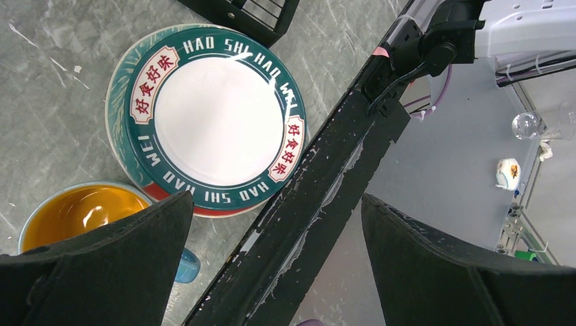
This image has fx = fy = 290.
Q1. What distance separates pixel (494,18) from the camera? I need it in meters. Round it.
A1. 0.36

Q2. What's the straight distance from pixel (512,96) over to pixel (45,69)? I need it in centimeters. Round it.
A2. 91

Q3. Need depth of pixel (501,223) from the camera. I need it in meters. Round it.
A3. 0.66

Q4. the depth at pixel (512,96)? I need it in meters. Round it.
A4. 0.72

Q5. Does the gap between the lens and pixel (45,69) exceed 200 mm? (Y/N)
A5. Y

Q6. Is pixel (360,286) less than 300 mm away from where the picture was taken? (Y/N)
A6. N

